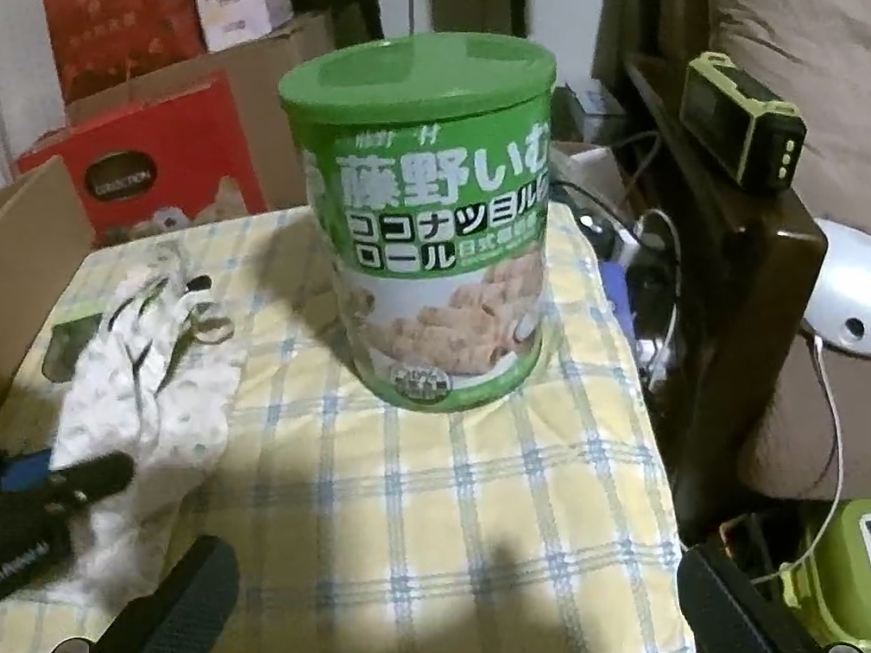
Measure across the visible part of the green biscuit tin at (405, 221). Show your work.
Physical size ≈ 8.4 cm
Edge pixels: (318, 221), (546, 221)
Size in pixels = 546 − 318 = 228 px
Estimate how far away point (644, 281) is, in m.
0.494
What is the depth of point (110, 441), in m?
0.200
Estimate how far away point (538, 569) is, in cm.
18.5
